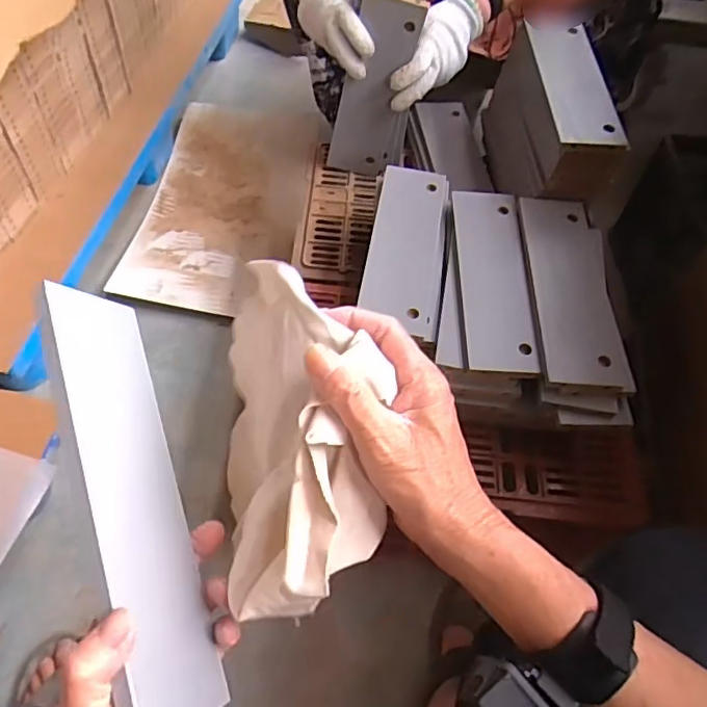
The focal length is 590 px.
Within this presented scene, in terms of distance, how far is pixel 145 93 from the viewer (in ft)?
3.754

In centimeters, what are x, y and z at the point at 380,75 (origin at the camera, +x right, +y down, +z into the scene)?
(3.4, -35.9, 76.4)

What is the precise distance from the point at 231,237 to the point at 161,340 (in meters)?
0.251

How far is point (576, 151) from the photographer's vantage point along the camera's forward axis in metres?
0.676

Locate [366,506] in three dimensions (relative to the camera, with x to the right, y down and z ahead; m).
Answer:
(0.008, 0.090, 0.347)

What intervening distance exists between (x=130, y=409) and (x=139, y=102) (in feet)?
3.114

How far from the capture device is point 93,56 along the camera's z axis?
0.971 m

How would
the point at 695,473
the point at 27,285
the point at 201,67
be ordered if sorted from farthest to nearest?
the point at 201,67
the point at 27,285
the point at 695,473

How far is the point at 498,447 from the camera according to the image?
2.312 feet

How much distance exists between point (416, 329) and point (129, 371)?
0.351m

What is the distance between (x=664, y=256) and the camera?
100.5 cm

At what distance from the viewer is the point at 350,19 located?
711mm

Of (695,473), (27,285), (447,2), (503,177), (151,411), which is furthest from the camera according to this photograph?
(27,285)

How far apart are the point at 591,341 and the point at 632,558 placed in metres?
0.269

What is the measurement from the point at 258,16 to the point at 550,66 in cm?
95.1

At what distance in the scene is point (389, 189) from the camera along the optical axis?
2.496ft

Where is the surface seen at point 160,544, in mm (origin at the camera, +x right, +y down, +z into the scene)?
(-118, 117, 364)

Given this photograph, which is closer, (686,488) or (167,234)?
(686,488)

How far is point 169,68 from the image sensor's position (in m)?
1.206

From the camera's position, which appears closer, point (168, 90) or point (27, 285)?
point (27, 285)

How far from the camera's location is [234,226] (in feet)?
3.708

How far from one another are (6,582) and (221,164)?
847 mm

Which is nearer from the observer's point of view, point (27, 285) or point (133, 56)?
point (27, 285)
